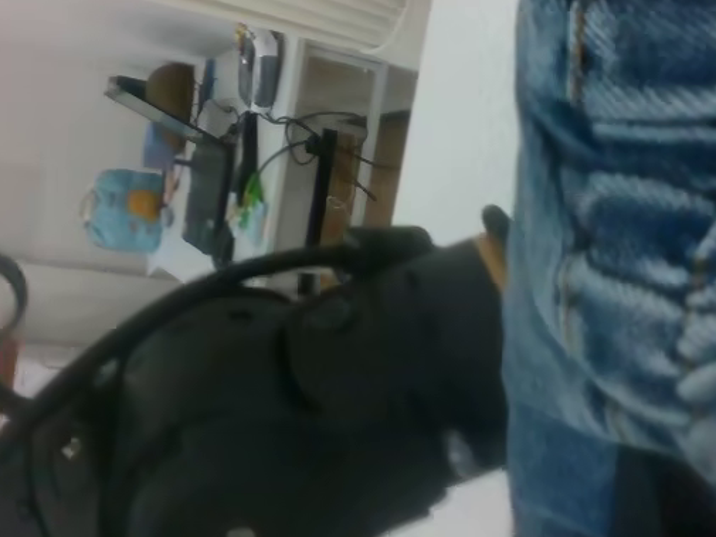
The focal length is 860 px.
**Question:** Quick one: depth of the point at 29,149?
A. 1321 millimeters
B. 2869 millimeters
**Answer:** B.

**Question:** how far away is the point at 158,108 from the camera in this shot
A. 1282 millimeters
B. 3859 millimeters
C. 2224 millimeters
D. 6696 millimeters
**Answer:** C.

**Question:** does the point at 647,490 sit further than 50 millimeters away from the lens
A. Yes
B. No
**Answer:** A.

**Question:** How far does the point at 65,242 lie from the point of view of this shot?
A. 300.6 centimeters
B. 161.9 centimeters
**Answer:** A.

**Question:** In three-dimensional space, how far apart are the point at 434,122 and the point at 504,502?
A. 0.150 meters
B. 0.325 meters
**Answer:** B.

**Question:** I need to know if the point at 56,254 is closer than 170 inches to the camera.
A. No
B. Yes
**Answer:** B.

